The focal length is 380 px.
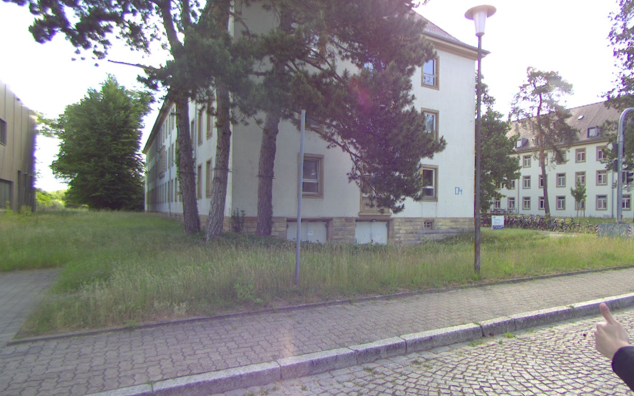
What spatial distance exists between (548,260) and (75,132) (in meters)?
51.7

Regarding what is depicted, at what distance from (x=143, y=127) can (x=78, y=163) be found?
12447mm

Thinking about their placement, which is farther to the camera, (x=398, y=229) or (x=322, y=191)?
(x=398, y=229)

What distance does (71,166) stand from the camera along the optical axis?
43.4 m

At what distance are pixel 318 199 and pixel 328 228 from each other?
1731mm

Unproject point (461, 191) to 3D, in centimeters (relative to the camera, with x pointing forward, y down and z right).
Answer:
(2564, -43, 986)

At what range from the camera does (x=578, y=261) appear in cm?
931

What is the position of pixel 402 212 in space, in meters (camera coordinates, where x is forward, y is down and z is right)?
(23.25, 0.87, 5.25)

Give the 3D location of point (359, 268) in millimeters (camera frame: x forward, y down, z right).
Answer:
(7635, 1365, 864)

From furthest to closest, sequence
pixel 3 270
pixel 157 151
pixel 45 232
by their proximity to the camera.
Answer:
pixel 157 151
pixel 45 232
pixel 3 270

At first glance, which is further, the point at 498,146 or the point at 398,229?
the point at 498,146

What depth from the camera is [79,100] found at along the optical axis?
46.2 meters

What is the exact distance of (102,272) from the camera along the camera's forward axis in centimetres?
669

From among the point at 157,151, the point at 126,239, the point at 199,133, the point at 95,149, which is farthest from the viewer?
the point at 157,151

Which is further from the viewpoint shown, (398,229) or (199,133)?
(199,133)

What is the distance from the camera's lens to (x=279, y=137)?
64.5 feet

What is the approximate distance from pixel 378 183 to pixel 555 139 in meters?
48.9

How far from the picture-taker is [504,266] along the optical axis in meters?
8.09

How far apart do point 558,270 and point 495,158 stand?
32946 mm

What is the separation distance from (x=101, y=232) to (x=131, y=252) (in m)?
6.49

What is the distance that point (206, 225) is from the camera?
13106 millimetres

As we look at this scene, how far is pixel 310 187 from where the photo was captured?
23.2m

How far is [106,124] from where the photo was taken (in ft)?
148
